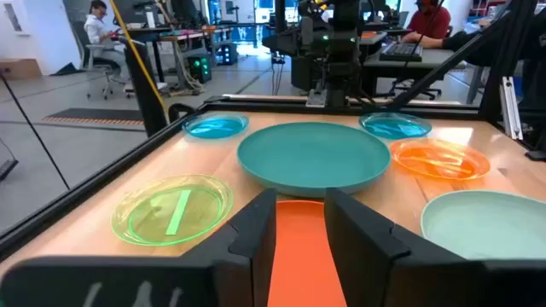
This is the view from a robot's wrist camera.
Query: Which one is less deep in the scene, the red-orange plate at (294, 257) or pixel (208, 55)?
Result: red-orange plate at (294, 257)
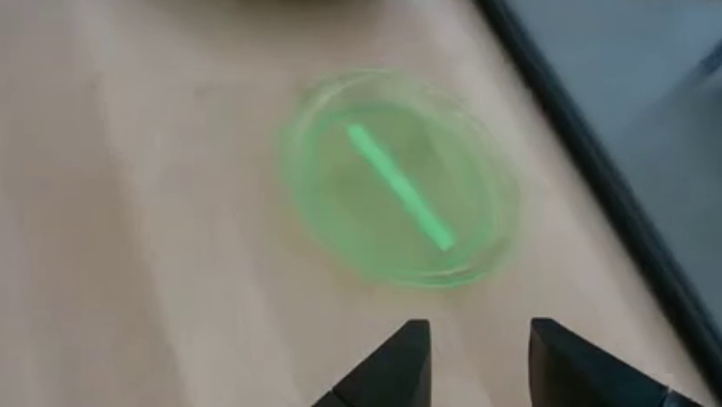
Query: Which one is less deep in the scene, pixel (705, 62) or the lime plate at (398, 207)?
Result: lime plate at (398, 207)
